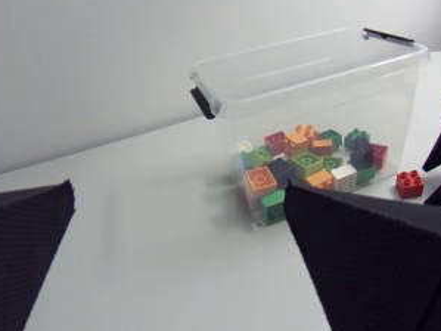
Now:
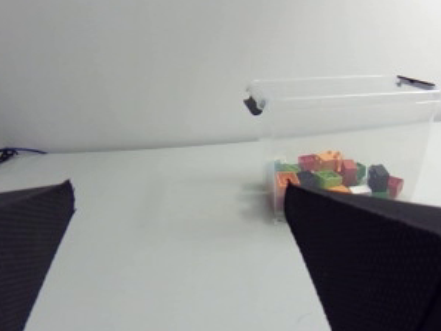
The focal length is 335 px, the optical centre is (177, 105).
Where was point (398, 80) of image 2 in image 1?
[365, 33]
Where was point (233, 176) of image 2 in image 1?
[194, 169]
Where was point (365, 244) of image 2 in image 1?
on the gripper
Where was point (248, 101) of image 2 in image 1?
[197, 95]
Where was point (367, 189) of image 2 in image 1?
[352, 170]
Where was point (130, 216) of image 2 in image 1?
[92, 248]
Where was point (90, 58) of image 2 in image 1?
[10, 63]
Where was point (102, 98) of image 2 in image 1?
[32, 104]
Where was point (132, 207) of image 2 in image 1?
[91, 235]
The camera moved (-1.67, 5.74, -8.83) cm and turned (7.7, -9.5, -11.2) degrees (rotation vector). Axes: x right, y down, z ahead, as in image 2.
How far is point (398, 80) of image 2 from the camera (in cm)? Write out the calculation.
Match in image 1: (365, 33)
Lens distortion: too large to triangulate
Depth by eye ≈ 48.7 cm
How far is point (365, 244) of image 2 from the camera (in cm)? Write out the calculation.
Match in image 1: it moves with the camera, so can't triangulate
Depth by eye ≈ 6.1 cm
